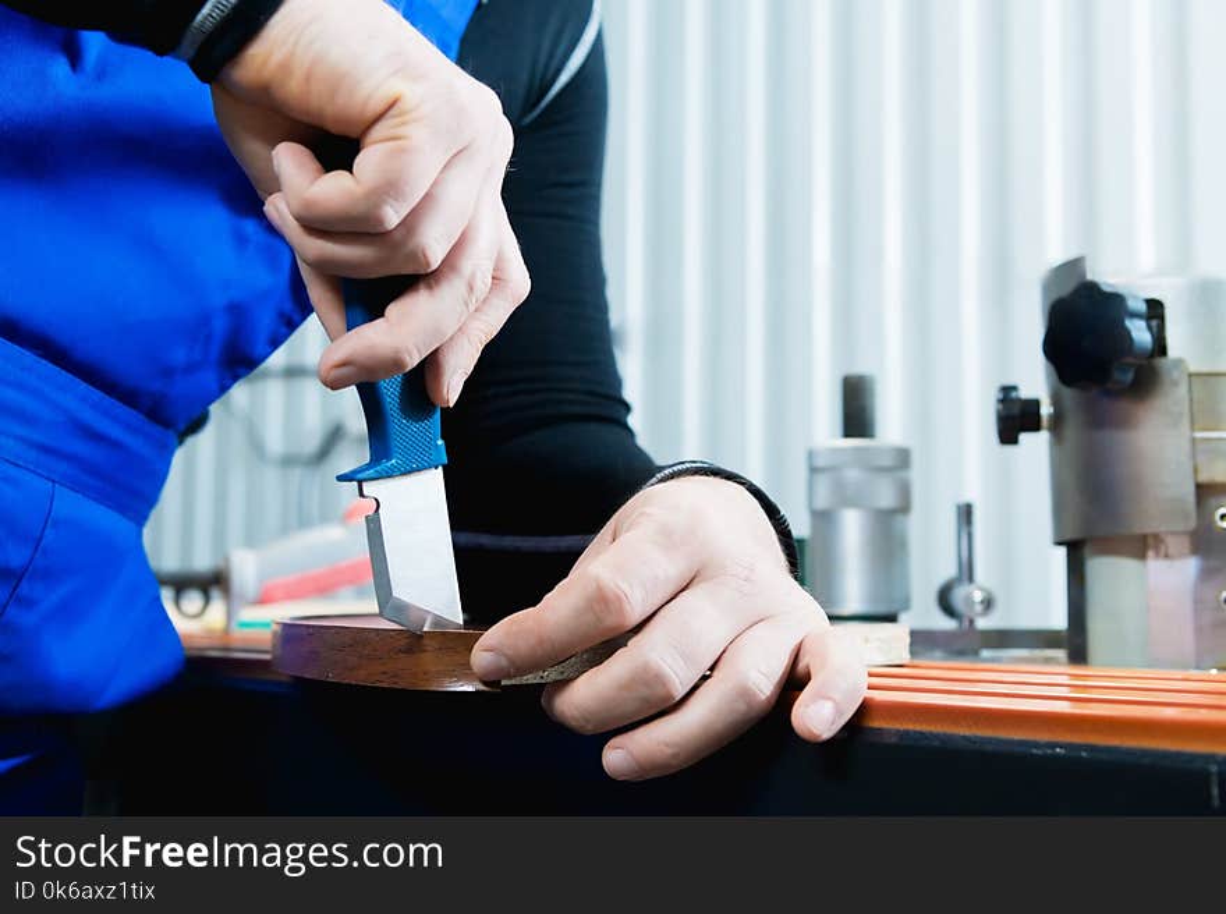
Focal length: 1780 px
the knife width estimate: 4.3 cm.
the black elastic cord near (748, 488) vs the knife closest: The knife.
